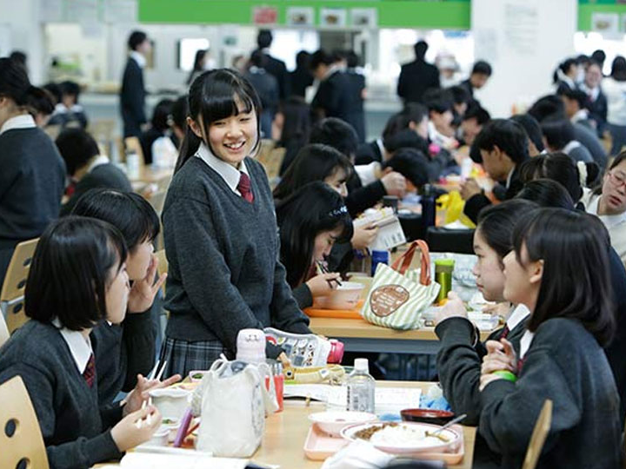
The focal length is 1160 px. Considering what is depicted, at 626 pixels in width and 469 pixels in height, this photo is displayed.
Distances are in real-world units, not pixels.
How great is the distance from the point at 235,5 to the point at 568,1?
3.29 meters

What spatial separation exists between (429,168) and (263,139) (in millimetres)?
4312

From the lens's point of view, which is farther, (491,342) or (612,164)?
(612,164)

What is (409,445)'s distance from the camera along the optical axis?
2214 mm

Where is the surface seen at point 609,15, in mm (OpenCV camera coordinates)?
(2969, -2195, 11556)

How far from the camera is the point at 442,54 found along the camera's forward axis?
40.0 ft

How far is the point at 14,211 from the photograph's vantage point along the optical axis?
466 centimetres

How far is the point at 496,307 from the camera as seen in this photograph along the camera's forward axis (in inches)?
144

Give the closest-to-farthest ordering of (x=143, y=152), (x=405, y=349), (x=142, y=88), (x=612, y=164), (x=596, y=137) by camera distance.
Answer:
1. (x=405, y=349)
2. (x=612, y=164)
3. (x=596, y=137)
4. (x=143, y=152)
5. (x=142, y=88)

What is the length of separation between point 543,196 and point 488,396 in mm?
1470

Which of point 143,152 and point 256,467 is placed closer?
point 256,467

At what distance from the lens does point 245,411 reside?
2.25 m

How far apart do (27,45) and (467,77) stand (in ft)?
14.9

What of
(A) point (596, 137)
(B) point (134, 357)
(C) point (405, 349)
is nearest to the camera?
(B) point (134, 357)

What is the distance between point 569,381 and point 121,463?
2.82 ft

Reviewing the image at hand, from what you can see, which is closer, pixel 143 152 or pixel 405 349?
pixel 405 349

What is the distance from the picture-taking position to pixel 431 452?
87.6 inches

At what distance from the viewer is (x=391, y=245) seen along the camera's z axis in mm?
4257

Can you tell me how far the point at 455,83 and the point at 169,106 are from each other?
3990 mm

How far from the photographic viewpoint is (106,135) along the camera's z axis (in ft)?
37.6

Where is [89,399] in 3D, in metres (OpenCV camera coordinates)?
(-0.47, 0.35, 2.43)

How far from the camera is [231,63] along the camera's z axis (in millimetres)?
12197

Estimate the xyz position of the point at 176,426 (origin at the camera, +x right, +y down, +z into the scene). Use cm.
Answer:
(-29, 41, 243)
